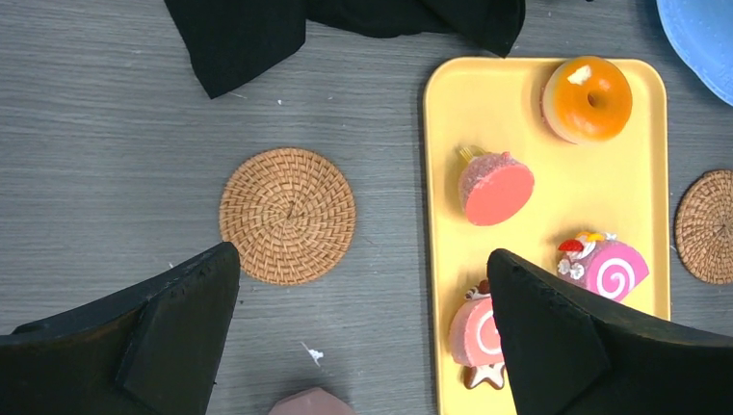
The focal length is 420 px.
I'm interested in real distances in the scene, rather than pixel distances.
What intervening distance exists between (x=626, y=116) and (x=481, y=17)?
136 millimetres

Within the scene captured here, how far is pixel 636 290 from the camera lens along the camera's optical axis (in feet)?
1.208

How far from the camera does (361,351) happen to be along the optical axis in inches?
12.58

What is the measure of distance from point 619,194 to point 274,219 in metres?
0.294

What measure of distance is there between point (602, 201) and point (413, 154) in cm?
17.5

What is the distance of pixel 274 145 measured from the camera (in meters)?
0.298

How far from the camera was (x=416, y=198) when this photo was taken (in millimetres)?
323

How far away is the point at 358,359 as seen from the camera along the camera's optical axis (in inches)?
12.58

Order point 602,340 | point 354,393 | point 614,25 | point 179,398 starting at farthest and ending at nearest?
1. point 614,25
2. point 354,393
3. point 179,398
4. point 602,340

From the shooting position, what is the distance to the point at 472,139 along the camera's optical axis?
32.7cm

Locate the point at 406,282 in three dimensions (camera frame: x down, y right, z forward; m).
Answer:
(0.058, 0.032, 0.324)

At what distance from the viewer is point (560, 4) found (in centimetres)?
34.1

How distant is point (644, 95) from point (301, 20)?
0.300 metres

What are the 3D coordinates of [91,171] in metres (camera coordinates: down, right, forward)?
(-0.024, -0.182, 0.273)

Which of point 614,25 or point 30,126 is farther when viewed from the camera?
point 614,25

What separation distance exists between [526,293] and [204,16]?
0.265 meters

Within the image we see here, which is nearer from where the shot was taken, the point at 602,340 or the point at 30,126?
the point at 602,340

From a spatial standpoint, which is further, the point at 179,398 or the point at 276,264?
the point at 276,264

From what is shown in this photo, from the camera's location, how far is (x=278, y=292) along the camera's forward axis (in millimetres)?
304

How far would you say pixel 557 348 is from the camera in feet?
0.305

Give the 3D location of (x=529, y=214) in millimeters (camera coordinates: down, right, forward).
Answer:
(6, 134, 341)

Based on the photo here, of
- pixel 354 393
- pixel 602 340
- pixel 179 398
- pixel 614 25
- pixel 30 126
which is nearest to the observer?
pixel 602 340

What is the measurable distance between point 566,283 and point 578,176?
0.924ft
